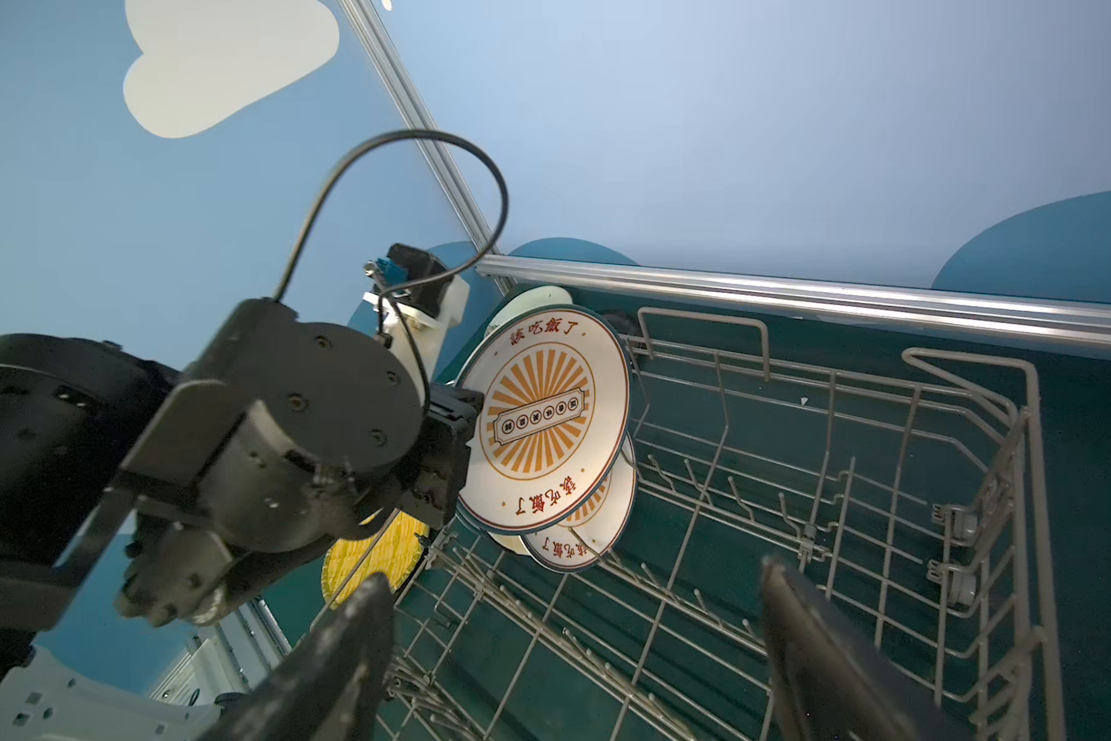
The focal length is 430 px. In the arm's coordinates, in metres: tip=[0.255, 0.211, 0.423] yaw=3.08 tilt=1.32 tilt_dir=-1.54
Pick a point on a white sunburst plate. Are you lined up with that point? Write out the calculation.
White sunburst plate: at (547, 369)
Going straight down, the gripper lands: below the image
Gap right in the image ≈ -0.077 m
Gap up in the image ≈ 0.253 m
Image right, in the arm's axes = (cos(yaw), sin(yaw)) = (cos(3.08), sin(3.08)) = (-0.998, 0.062)
Image up, in the arm's axes = (-sin(yaw), cos(yaw)) = (-0.062, -0.998)
Move = gap right × image right + gap up × image up = -0.077 × (-0.998, 0.062) + 0.253 × (-0.062, -0.998) = (0.061, -0.257) m
New position = tip + move = (0.255, 0.211) + (0.061, -0.257) = (0.316, -0.046) m
Distance to move = √(0.061² + (-0.257)²) = 0.264 m
Lined up (within 0.02 m)? 0.264 ≥ 0.02, so no
